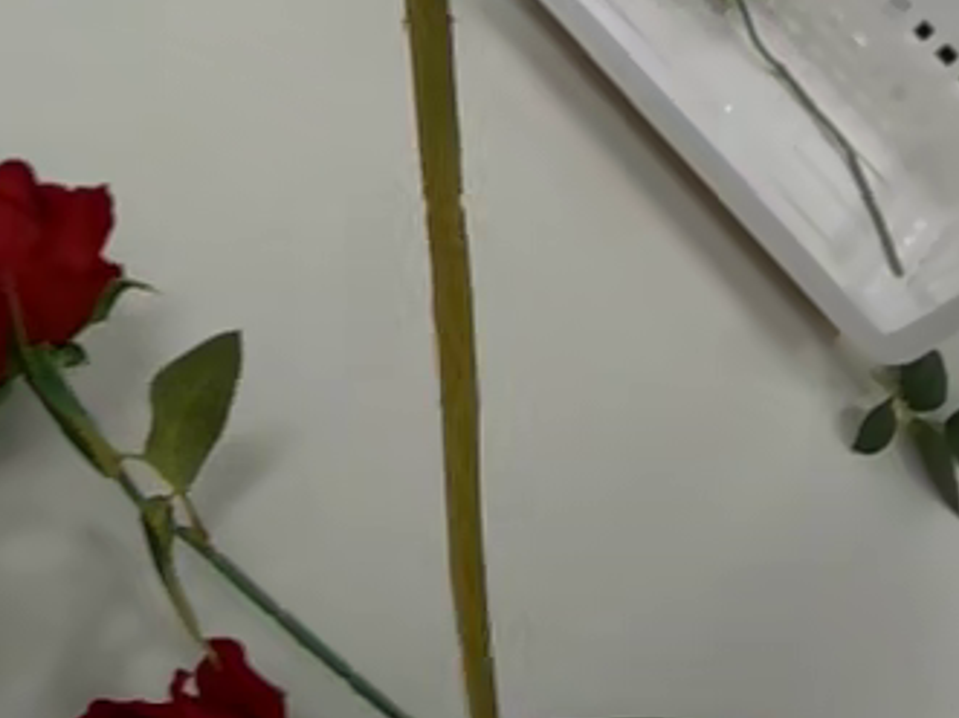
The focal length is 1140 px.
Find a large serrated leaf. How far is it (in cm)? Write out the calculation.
Location: (189, 403)
Endpoints: (165, 478), (207, 343)
Span in the image = √((207 − 165)² + (478 − 343)²) = 141 px
True span ≈ 4.8 cm
Depth = focal length × true span ÷ span in the image = 1140 × 4.8 ÷ 141 = 38.8 cm
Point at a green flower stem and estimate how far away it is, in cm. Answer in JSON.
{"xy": [856, 166], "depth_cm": 78.0}
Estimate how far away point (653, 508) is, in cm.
53.0
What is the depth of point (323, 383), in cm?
47.5
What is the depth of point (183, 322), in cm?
45.7
